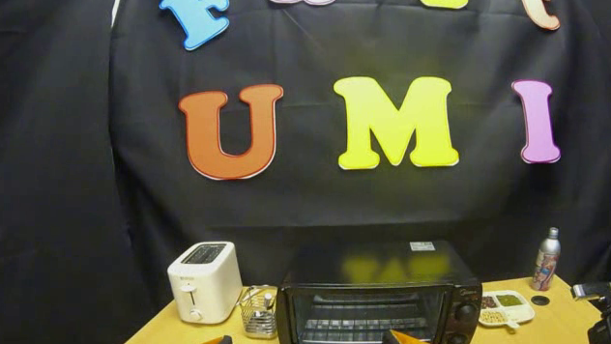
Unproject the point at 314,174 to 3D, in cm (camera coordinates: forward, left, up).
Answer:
(81.3, -2.4, -0.7)

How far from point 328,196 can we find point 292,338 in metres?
0.44

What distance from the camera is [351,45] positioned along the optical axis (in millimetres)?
795

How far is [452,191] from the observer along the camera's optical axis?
765 millimetres

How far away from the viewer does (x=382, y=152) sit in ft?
2.62

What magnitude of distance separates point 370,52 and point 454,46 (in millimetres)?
256

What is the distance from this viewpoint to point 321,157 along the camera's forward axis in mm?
812

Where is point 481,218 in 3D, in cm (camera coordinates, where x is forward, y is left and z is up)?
(74.7, -48.9, -13.4)

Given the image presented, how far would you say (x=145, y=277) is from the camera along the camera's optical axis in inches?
33.01

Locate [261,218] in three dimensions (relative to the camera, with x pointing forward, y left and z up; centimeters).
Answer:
(82.3, 12.0, -14.3)

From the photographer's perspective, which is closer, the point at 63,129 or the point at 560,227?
the point at 63,129

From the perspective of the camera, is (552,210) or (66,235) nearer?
(66,235)

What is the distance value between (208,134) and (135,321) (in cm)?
69.3

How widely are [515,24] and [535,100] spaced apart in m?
0.29

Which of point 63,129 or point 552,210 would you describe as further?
point 552,210

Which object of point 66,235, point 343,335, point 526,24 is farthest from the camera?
point 526,24

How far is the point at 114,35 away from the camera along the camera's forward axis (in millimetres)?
800

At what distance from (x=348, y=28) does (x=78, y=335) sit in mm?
1220

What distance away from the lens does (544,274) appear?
21.27 inches

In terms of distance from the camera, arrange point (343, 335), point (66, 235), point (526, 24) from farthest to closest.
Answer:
point (526, 24) → point (66, 235) → point (343, 335)

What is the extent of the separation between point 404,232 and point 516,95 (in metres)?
0.57

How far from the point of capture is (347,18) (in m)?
0.79

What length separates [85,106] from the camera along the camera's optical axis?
27.38 inches
